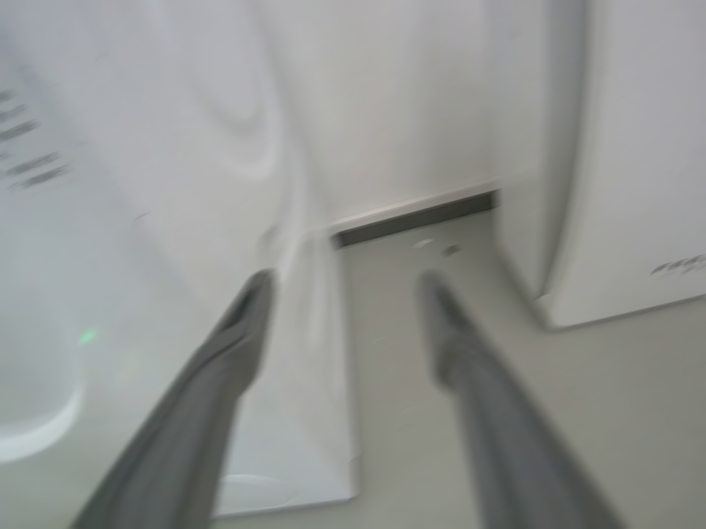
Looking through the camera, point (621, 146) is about 33 centimeters away.
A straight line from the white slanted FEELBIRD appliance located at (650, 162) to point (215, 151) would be 39 centimeters long.
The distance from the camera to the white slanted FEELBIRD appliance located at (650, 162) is 34 centimeters.
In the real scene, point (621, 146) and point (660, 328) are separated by 31 centimeters, point to point.
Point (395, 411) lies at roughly 51 centimeters from the camera.
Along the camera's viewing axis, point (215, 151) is 27 centimeters out.
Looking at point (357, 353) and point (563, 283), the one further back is point (357, 353).
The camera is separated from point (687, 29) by 27 centimeters.
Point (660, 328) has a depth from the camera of 50 centimeters.
